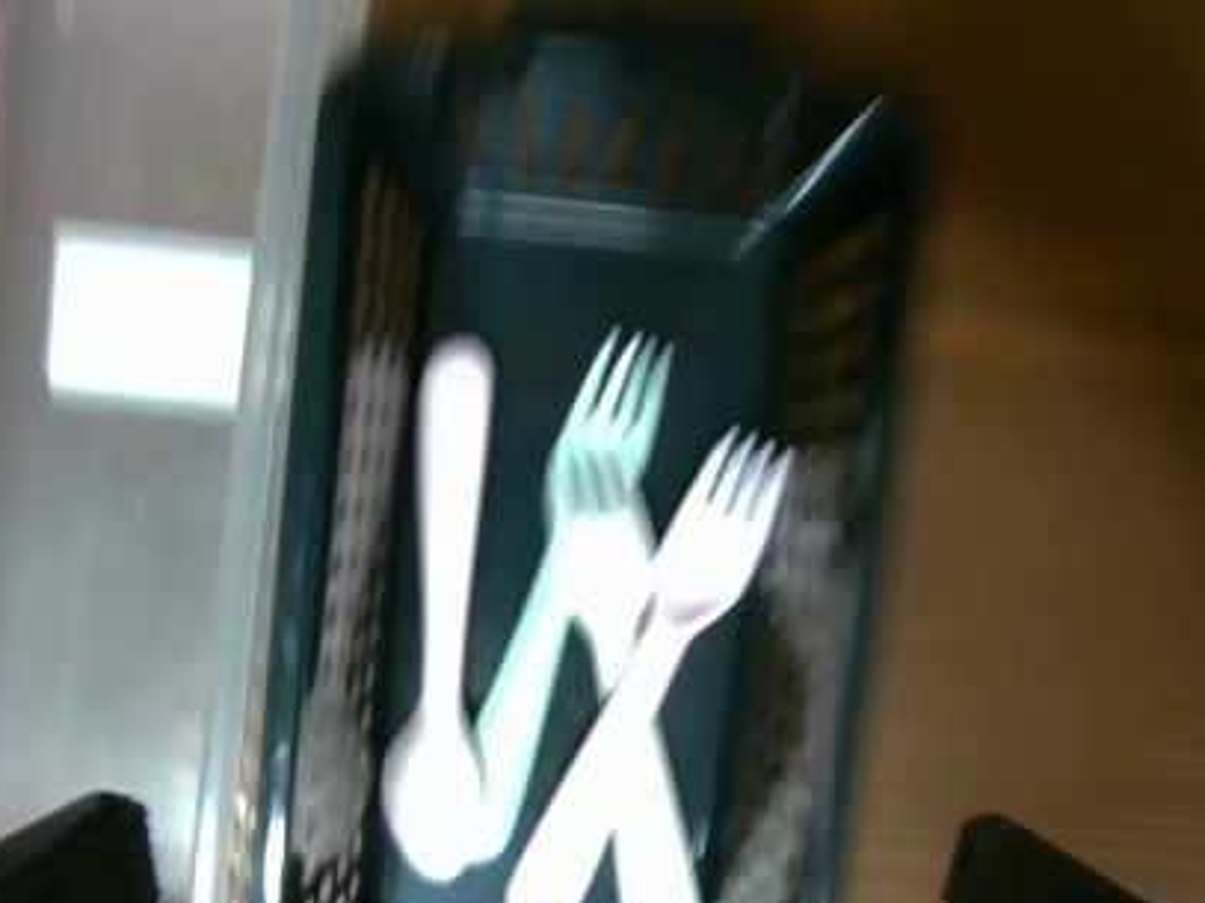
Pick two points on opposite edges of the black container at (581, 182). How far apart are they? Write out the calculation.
True span ≈ 12.8 cm
Edge pixels: (283, 532), (876, 587)
Apparent span = sqrt((876 - 283)^2 + (587 - 532)^2) = 596 px
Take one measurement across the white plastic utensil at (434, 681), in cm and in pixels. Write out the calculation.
True span ≈ 16.1 cm
Edge pixels: (429, 877), (444, 342)
Apparent span = sqrt((444 - 429)^2 + (877 - 342)^2) = 535 px
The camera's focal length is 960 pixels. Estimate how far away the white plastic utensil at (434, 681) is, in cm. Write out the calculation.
Depth = focal length * true span / apparent span = 960 * 16.1 / 535 = 28.9 cm
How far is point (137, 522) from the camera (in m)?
0.292
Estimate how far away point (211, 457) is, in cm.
28.9
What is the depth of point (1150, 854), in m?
0.294
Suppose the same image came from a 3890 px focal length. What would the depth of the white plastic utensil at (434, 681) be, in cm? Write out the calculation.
Depth = focal length * true span / apparent span = 3890 * 16.1 / 535 = 117.1 cm
